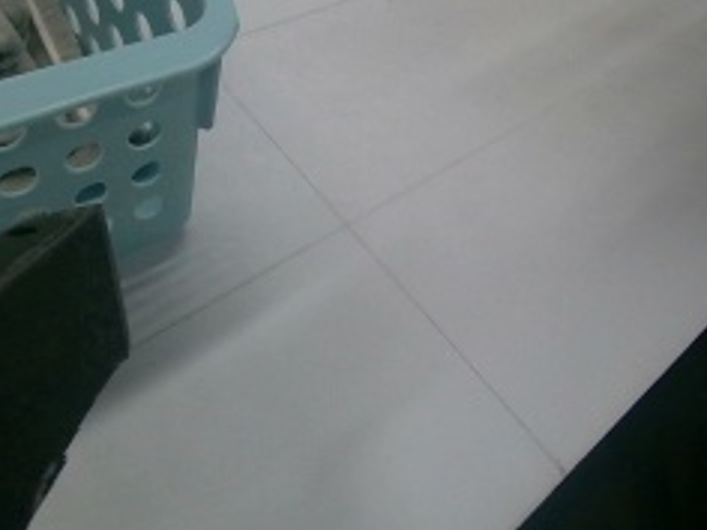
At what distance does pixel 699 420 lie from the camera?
0.725ft

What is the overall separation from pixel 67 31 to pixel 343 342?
13.3 cm

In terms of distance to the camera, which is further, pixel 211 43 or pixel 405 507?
pixel 405 507

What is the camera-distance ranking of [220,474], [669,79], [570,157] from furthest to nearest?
[669,79] > [570,157] > [220,474]

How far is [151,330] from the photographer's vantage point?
192 mm

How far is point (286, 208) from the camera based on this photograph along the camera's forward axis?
22.4cm

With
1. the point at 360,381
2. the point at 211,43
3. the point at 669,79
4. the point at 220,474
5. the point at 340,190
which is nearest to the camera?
the point at 211,43

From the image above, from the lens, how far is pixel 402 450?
18.7 centimetres

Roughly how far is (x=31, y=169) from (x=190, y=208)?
0.06 m

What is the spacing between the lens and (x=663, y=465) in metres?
0.21

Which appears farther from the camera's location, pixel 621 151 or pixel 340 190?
pixel 621 151

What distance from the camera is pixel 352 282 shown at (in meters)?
0.21

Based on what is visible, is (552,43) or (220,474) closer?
(220,474)

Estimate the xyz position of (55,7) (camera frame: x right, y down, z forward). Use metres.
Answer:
(-0.095, -0.082, 0.219)

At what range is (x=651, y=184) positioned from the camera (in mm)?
269

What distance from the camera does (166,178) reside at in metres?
0.18

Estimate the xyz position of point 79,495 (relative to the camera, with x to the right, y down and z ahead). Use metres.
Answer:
(-0.068, 0.057, 0.165)

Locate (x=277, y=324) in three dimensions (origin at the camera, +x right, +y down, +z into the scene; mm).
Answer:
(-23, 18, 200)

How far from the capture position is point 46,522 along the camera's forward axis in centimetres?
16.0

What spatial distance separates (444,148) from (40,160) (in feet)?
0.50

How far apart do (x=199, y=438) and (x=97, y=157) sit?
0.08 metres

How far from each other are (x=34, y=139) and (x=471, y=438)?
139 mm

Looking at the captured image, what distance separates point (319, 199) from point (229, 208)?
3.1 cm
